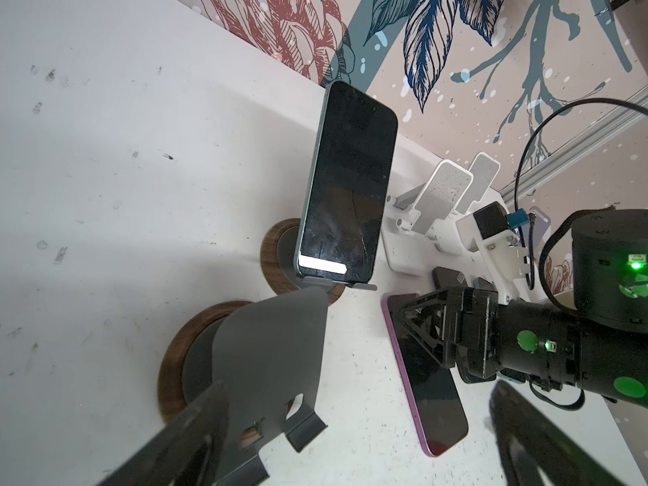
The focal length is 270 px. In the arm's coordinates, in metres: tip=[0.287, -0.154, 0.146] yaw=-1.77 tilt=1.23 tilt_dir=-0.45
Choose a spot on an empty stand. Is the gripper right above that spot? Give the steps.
Empty stand: pixel (265, 349)
Where the gripper would land: (257, 428)
Error right in the image ≈ -0.015 m (as if seen from straight overhead; perspective puts the point's pixel right of the landing spot)
Error up in the image ≈ 0.029 m
Image right, in the arm's axes = (cos(yaw), sin(yaw)) = (cos(-1.77), sin(-1.77)) = (-0.198, -0.980)
Image up, in the arm's axes = (-sin(yaw), cos(yaw)) = (0.980, -0.198)
Move = error right × image right + error up × image up = -0.015 × (-0.198, -0.980) + 0.029 × (0.980, -0.198) = (0.031, 0.009) m
New position = tip + move = (0.287, -0.154) + (0.031, 0.009) = (0.318, -0.145) m
Distance to move = √(0.031² + 0.009²) = 0.032 m
Lined up (within 0.02 m)? 0.032 ≥ 0.02, so no
